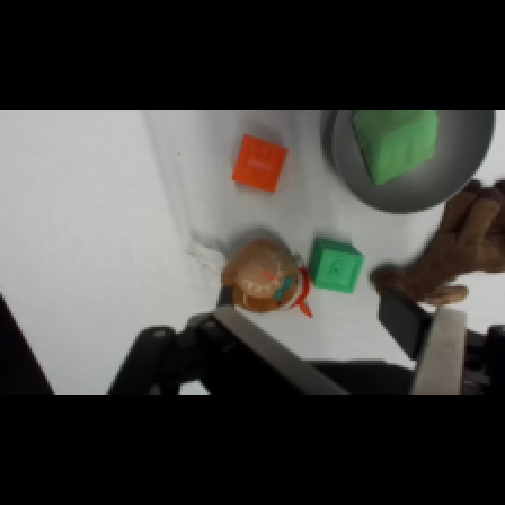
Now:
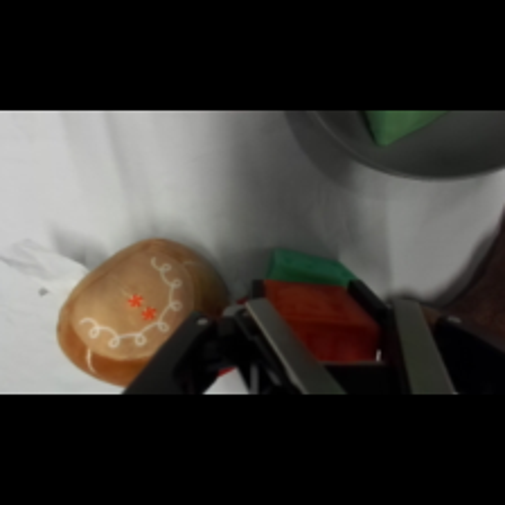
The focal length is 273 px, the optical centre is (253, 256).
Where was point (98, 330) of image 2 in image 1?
[251, 284]
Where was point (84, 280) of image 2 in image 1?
[234, 262]
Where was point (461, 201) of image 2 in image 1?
[419, 213]
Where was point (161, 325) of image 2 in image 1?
[276, 282]
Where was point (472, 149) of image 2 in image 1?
[421, 192]
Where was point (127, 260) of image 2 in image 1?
[256, 252]
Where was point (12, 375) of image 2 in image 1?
[166, 313]
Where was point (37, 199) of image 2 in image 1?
[185, 216]
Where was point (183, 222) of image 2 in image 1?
[267, 227]
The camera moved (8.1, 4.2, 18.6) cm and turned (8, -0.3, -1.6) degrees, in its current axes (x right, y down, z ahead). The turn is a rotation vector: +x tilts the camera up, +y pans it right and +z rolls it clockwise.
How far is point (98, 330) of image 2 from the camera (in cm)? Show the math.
In image 1: (251, 284)
Lens distortion: small
With the camera's turn undone = (251, 284) rotated by (-8, 0.3, 1.6) degrees = (251, 323)
Disparity in x = 251 - 98 = 153 px
Pixels from centre = 251 - 253 = -2 px
Depth = (focal length · move right - pixels from centre · move ahead) / disparity = (273 · 8.1 - (-2) · 18.6) / 153 = (2211.3 - (-37.2)) / 153 = 2248.5 / 153 = 14.7 cm
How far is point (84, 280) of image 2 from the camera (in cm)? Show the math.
In image 1: (234, 262)
Lens distortion: small
With the camera's turn undone = (234, 262) rotated by (-8, 0.3, 1.6) degrees = (235, 300)
Disparity in x = 235 - 84 = 151 px
Pixels from centre = 235 - 253 = -18 px
Depth = (focal length · move right - pixels from centre · move ahead) / disparity = (273 · 8.1 - (-18) · 18.6) / 151 = (2211.3 - (-334.8)) / 151 = 2546.1 / 151 = 16.9 cm
